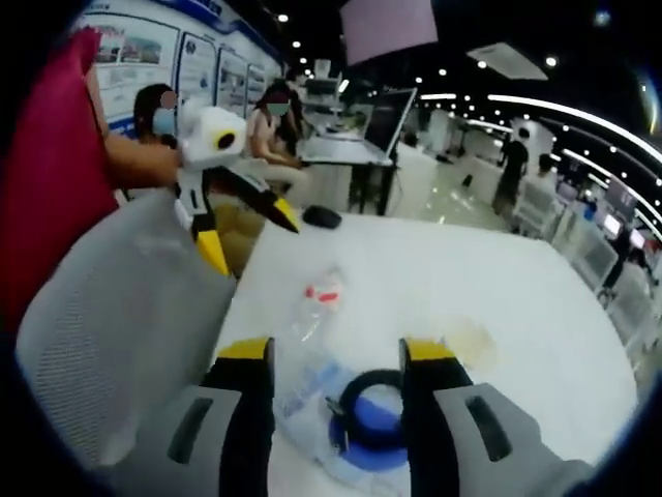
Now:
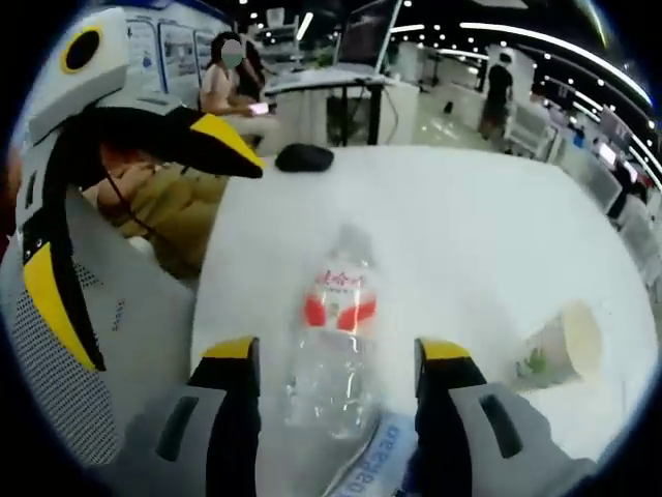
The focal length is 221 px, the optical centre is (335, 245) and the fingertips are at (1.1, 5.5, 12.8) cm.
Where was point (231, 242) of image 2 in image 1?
[259, 272]
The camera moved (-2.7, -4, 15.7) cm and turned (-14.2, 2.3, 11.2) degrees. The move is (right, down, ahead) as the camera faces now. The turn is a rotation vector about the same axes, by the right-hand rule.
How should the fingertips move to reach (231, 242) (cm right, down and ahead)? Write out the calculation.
Match in image 1: (259, 272)
Lens distortion: too large to triangulate
Depth by eye ≈ 23.7 cm
Right of the camera ≈ -12.1 cm
Down from the camera ≈ -0.3 cm
Offset = (right, down, depth) − fingertips = (-12.1, -0.3, 23.7) − (1.1, 5.5, 12.8) = (-13.2, -5.8, 10.9) cm
Would closing now pinch that exact spot? no
